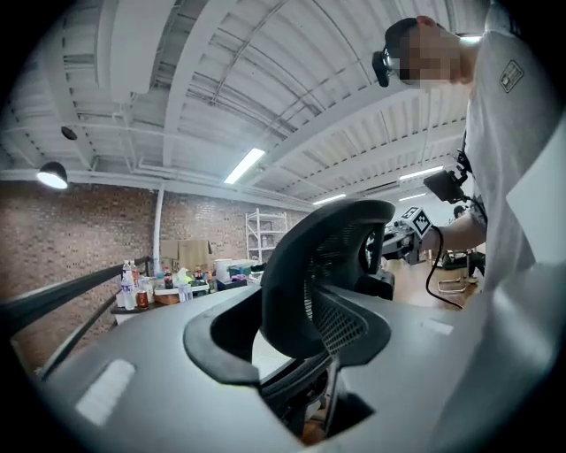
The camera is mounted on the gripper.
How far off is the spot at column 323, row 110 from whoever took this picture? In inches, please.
60.5
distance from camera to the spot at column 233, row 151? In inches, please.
90.3
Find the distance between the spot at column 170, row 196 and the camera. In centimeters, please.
228.6
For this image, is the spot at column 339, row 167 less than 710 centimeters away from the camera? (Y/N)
Y
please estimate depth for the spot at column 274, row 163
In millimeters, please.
2364
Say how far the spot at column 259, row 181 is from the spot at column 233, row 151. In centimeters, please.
145.5
